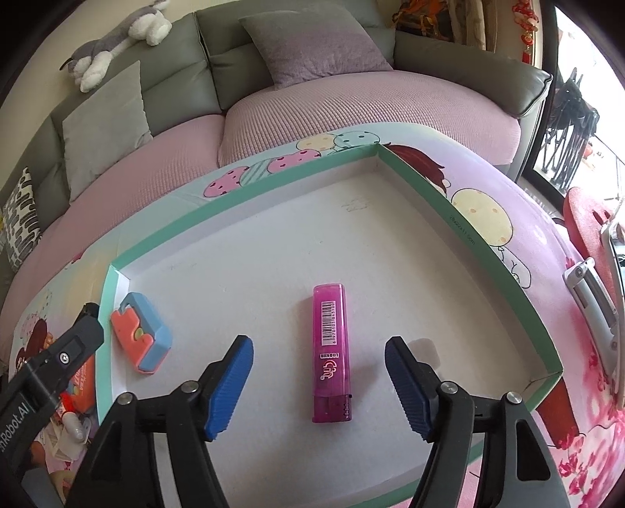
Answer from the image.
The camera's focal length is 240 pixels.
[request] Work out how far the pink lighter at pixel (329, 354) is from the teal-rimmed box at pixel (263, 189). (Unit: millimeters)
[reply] Roughly 145 mm.
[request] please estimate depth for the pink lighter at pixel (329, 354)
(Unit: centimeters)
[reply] 12.3 cm from the camera.
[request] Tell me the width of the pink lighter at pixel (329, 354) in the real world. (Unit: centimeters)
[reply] Close to 1.9 cm.
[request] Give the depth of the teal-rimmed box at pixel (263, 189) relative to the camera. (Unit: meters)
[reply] The camera is 0.193 m from the teal-rimmed box at pixel (263, 189).
